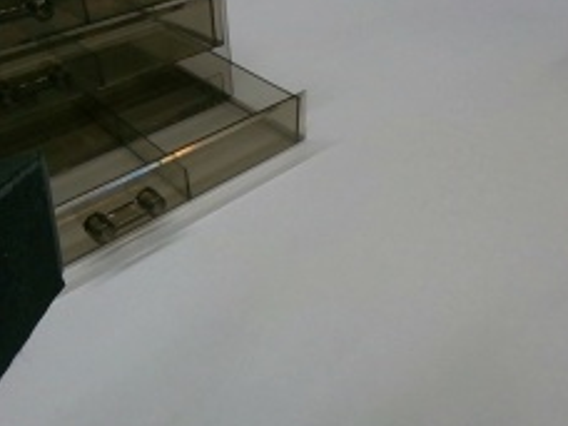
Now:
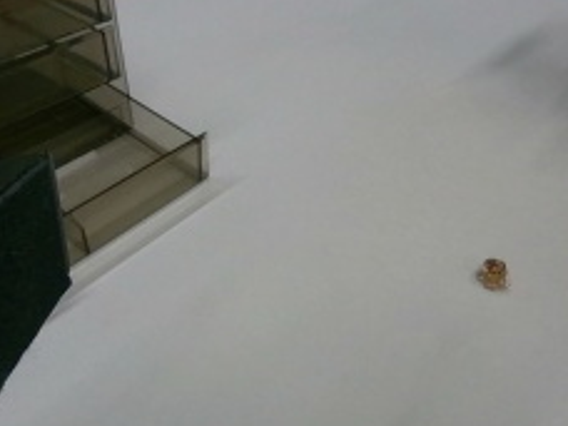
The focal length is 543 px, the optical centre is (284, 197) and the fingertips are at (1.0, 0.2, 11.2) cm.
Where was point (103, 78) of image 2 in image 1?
[207, 45]
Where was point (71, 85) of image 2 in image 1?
[176, 50]
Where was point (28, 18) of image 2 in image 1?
out of view
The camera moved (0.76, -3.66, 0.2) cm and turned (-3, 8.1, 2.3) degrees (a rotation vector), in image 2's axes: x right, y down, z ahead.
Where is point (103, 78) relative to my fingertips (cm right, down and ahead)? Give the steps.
In image 1: (207, 45)
Lens distortion: small
Without the rotation = (207, 45) rotated by (3, -8.1, -2.3) degrees = (118, 13)
Disparity in y = 13 - 78 = -65 px
Pixels from centre = 13 - 197 = -184 px
Depth = (focal length × move down - pixels from centre × move ahead) / disparity = (543 × (-3.66) - (-184) × 0.2) / (-65) = (-1987.38 - (-36.8)) / (-65) = -1950.58 / (-65) = 30.0 cm
Right of the camera = (x - centre x) × depth / focal length = (103 - 284) × 30.0 / 543 = -10.0 cm
Down from the camera = (y - centre y) × depth / focal length = (78 - 197) × 30.0 / 543 = -6.6 cm
Offset = (right, down, depth) - fingertips = (-10.0, -6.6, 30.0) - (1.0, 0.2, 11.2) = (-11.0, -6.8, 18.8) cm
Is that point where the fingertips would close? no
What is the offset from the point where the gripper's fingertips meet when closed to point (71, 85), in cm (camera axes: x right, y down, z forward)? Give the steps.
In image 1: (176, 50)
Lens distortion: small
Without the rotation = (176, 50) rotated by (3, -8.1, -2.3) degrees = (84, 19)
Disparity in y = 19 - 85 = -66 px
Pixels from centre = 19 - 197 = -178 px
Depth = (focal length × move down - pixels from centre × move ahead) / disparity = (543 × (-3.66) - (-178) × 0.2) / (-66) = (-1987.38 - (-35.6)) / (-66) = -1951.78 / (-66) = 29.6 cm
Right of the camera = (x - centre x) × depth / focal length = (71 - 284) × 29.6 / 543 = -11.6 cm
Down from the camera = (y - centre y) × depth / focal length = (85 - 197) × 29.6 / 543 = -6.1 cm
Offset = (right, down, depth) - fingertips = (-11.6, -6.1, 29.6) - (1.0, 0.2, 11.2) = (-12.6, -6.3, 18.4) cm
Is that point where the fingertips would close? no
